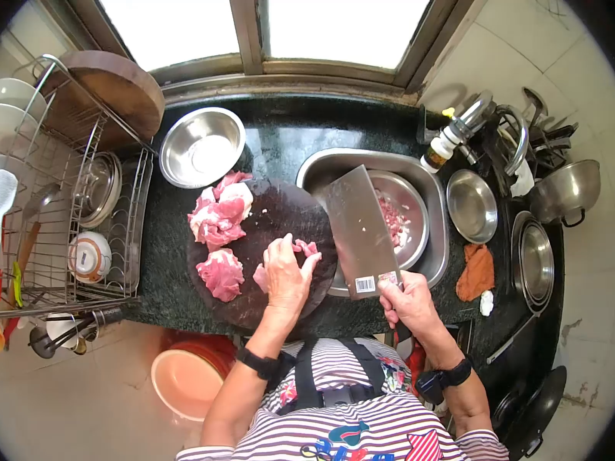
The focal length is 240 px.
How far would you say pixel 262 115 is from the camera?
0.543 m

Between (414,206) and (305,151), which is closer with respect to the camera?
(305,151)

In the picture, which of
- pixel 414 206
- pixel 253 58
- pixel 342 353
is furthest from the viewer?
pixel 414 206

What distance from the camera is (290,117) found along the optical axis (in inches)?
21.56

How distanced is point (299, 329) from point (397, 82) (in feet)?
2.057

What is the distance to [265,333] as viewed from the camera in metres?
0.325

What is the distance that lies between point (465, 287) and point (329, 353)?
15.87 inches

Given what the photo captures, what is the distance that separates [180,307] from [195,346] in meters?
0.596

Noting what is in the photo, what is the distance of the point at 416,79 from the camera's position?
45.8 centimetres

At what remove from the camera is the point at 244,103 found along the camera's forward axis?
508mm

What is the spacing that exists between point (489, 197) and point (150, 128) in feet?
2.926

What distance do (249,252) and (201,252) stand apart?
3.83 inches

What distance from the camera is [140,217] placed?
46.1 centimetres

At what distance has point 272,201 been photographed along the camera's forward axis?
47.9 cm

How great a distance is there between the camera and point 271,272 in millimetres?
377

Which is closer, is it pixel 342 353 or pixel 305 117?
pixel 342 353

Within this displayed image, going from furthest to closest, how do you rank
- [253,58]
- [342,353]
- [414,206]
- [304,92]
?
1. [414,206]
2. [304,92]
3. [253,58]
4. [342,353]

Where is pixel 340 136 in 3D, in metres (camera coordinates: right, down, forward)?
(0.083, -0.238, 0.561)

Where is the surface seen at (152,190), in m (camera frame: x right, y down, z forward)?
(-0.392, -0.107, 0.503)

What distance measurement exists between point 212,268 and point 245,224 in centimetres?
11.2

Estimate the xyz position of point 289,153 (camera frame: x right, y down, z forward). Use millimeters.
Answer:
(-41, -185, 542)

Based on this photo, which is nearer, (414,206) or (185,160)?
(185,160)

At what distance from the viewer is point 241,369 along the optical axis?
0.294 meters
